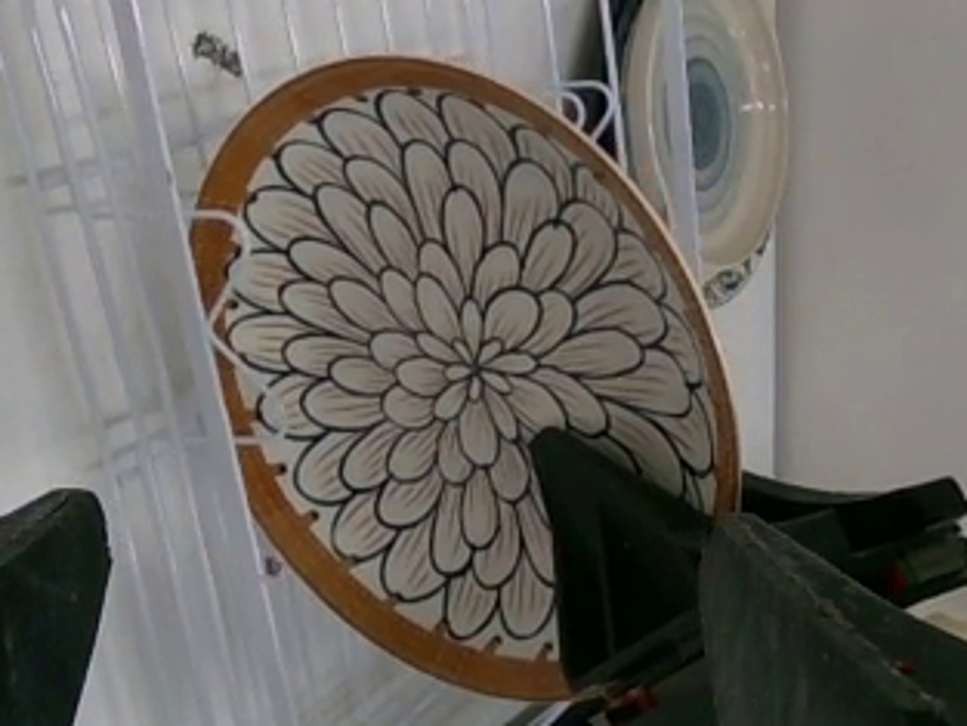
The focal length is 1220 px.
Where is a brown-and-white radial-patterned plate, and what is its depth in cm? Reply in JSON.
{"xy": [440, 282], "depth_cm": 37.9}
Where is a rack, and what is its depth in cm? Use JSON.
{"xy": [298, 709], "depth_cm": 56.5}
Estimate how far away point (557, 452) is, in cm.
36.8
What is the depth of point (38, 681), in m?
0.127
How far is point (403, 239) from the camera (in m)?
0.376
